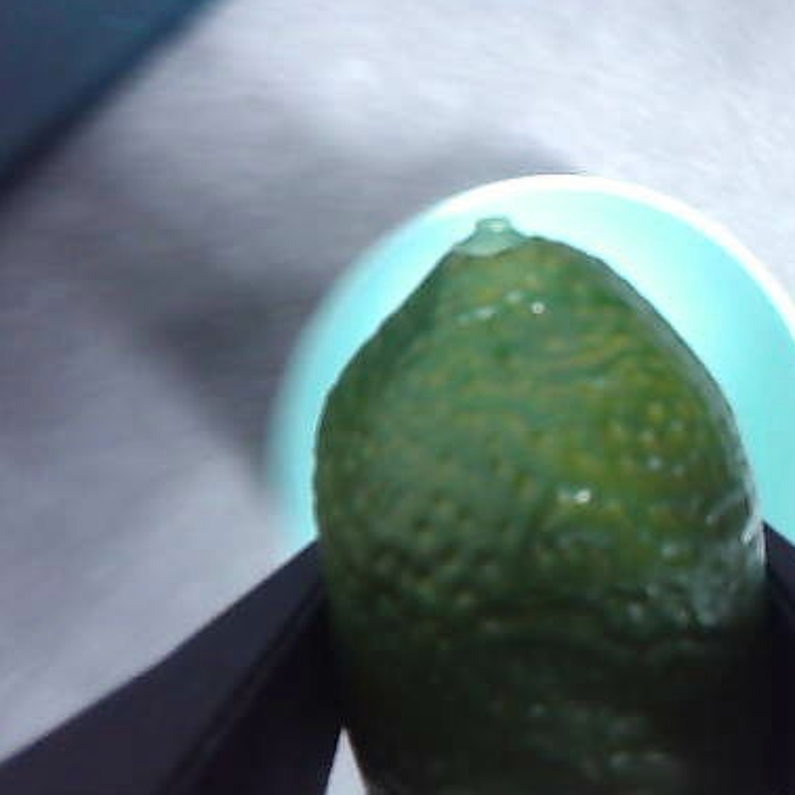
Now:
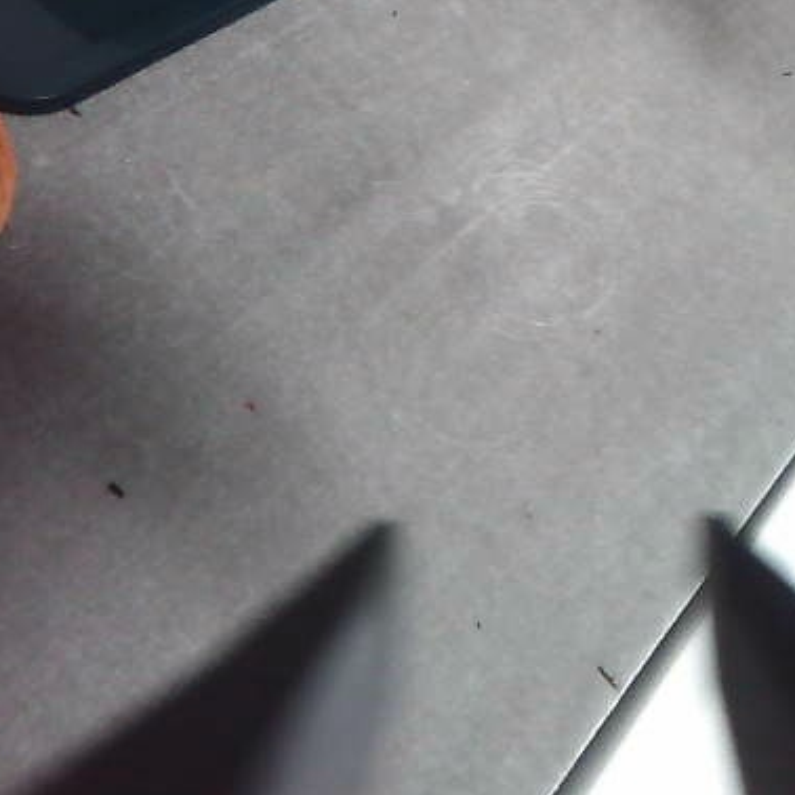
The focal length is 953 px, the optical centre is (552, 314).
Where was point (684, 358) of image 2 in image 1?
hidden
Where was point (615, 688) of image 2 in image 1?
out of view
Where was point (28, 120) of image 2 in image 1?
out of view
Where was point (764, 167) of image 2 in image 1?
out of view
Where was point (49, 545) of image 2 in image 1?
out of view
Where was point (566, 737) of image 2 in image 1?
out of view
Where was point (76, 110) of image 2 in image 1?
out of view
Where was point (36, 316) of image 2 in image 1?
out of view
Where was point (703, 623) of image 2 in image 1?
out of view
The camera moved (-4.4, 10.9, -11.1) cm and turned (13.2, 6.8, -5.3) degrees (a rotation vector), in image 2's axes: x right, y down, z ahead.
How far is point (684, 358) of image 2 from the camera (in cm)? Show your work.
In image 1: hidden, so can't triangulate
Estimated depth ≈ 36.0 cm
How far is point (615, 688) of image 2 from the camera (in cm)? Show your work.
In image 1: out of view, so can't triangulate
Estimated depth ≈ 30.6 cm
